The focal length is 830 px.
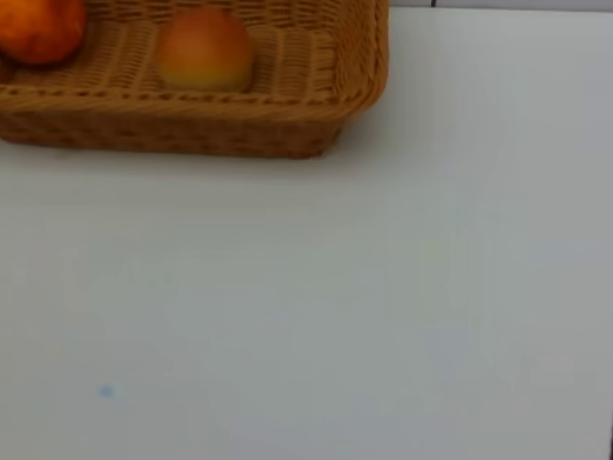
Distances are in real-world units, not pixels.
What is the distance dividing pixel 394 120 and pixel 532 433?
0.241 m

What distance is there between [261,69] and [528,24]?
0.213 meters

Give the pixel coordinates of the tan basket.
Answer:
(349, 25)

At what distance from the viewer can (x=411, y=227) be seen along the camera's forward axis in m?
0.504

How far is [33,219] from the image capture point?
0.509m

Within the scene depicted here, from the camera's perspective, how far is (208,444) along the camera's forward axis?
406 mm

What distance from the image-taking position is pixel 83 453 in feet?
1.318

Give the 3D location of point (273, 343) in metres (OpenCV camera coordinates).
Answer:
(-0.018, 0.061, 0.446)

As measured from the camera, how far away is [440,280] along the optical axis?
0.477 m

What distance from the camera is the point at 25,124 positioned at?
20.45 inches

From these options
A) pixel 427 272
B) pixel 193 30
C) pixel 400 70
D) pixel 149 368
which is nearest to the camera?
pixel 149 368

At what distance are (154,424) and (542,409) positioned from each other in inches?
7.56

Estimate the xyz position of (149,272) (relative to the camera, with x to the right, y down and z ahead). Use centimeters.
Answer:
(-9.2, 2.5, 48.0)

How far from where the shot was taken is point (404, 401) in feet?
1.387

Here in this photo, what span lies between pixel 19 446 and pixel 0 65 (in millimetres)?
296

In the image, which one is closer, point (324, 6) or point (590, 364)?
point (590, 364)

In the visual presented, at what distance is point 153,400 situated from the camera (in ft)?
1.385

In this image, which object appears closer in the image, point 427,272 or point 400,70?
point 427,272
